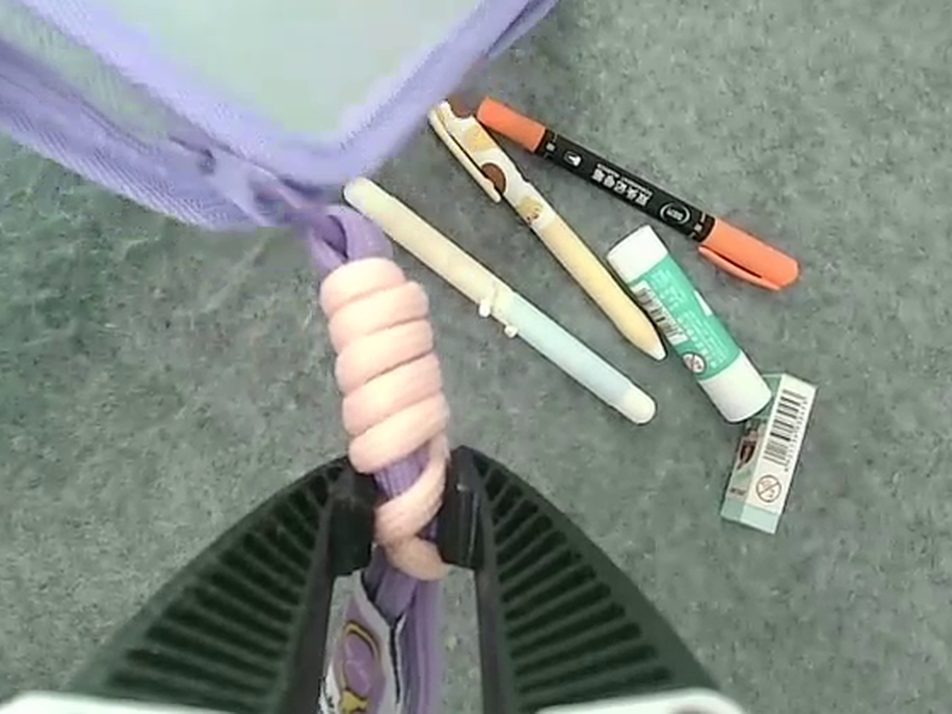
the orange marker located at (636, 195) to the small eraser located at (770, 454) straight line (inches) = 4
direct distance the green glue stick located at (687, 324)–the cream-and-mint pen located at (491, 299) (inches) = 3
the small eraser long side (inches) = 2
